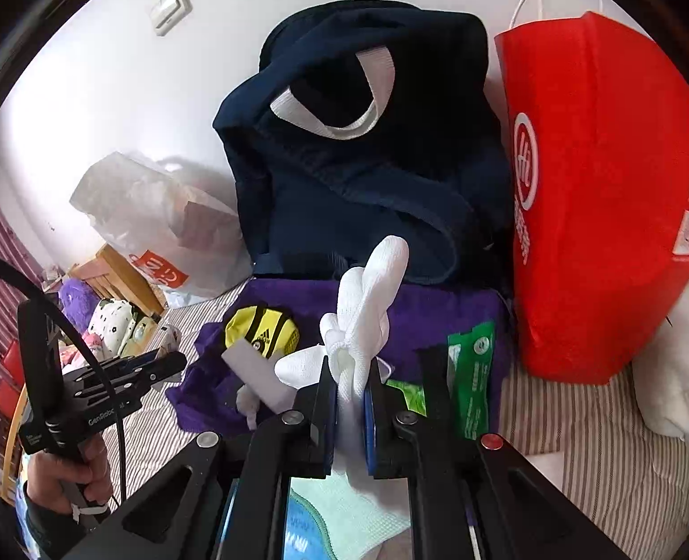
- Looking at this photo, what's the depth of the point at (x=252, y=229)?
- 40.8 cm
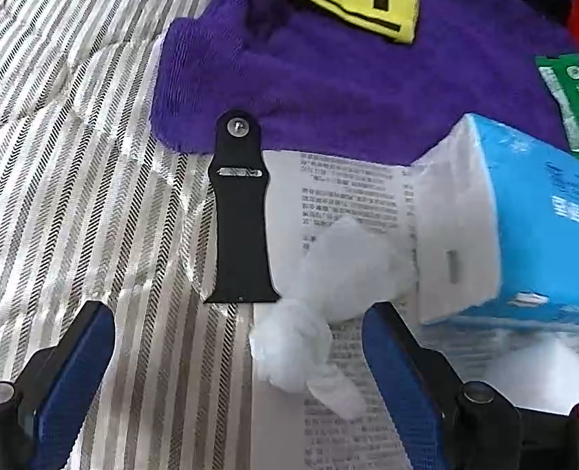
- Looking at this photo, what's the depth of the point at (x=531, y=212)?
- 15.7 cm
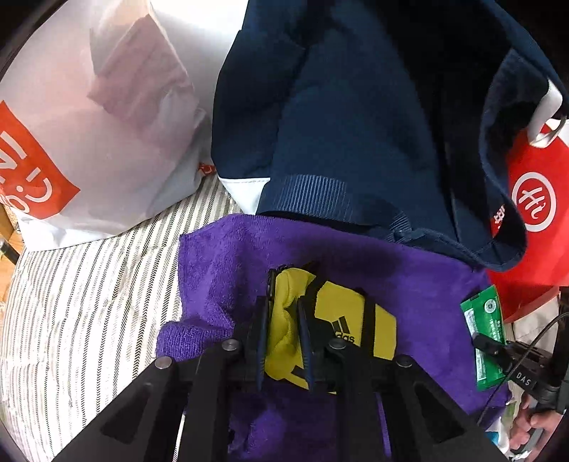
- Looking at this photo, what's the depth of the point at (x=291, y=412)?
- 11.3 cm
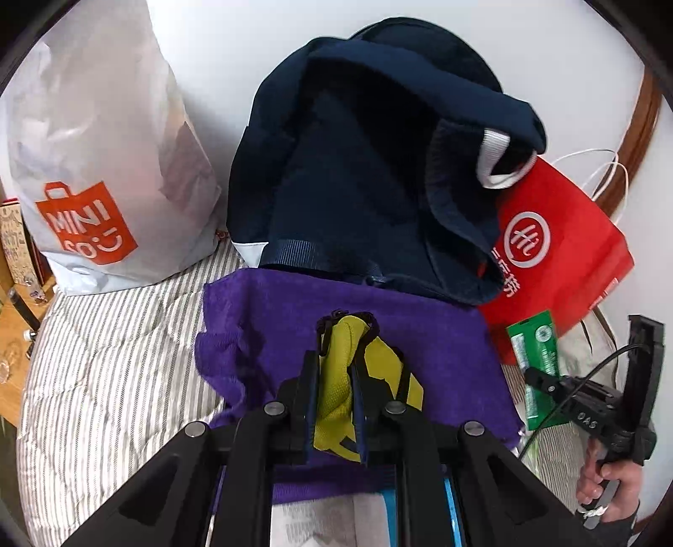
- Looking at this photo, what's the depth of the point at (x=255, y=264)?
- 27.3 cm
